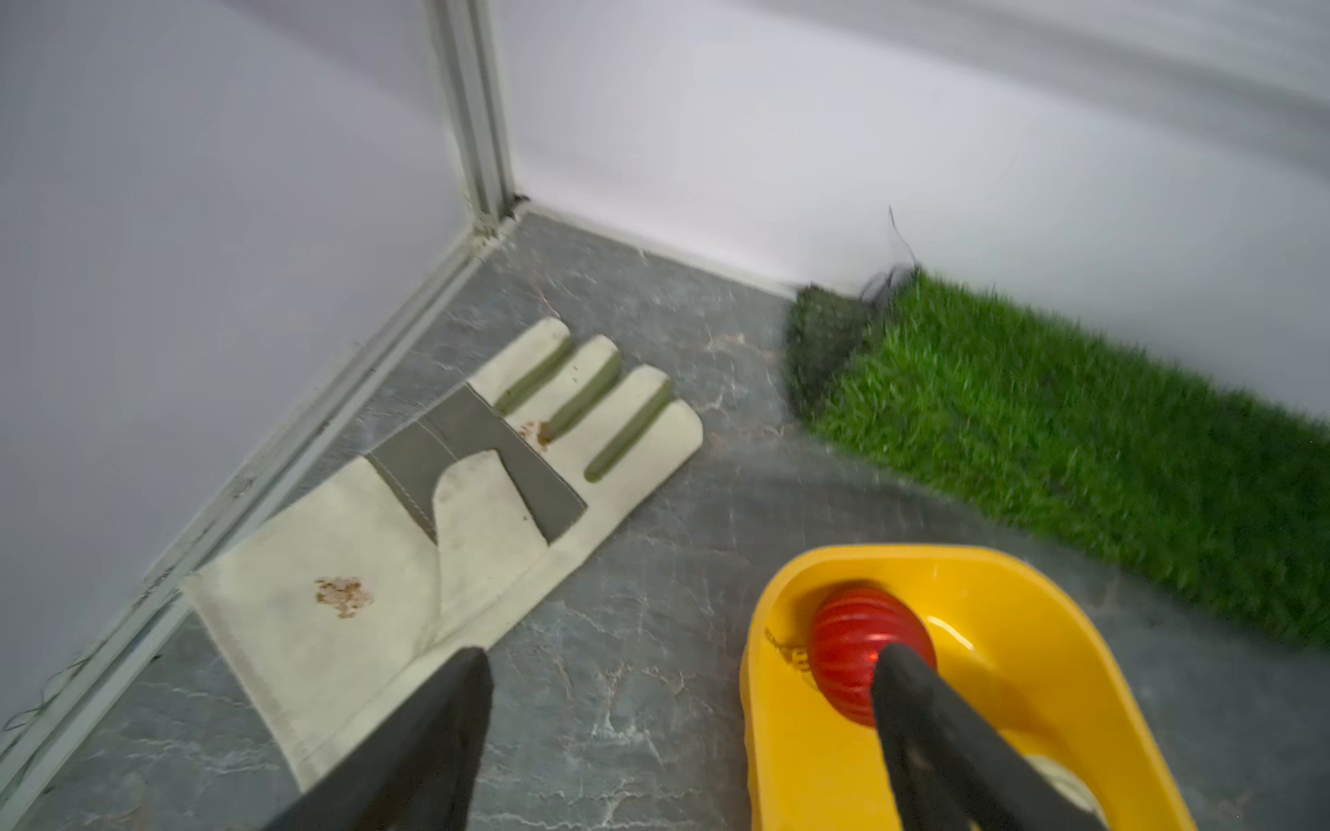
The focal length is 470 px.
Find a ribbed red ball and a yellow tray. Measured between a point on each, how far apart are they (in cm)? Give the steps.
Ribbed red ball: pixel (861, 618), depth ≈ 21.3 cm
Yellow tray: pixel (1027, 662), depth ≈ 23.7 cm
Gap across the image ≈ 10.0 cm
Depth gap = 23.7 - 21.3 = 2.4 cm
Distance = √(gap across the image² + depth gap²) = √(10.0² + 2.4²) = 10.3 cm
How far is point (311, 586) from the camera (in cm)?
23.8
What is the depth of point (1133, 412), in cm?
32.0
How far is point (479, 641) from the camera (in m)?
0.228
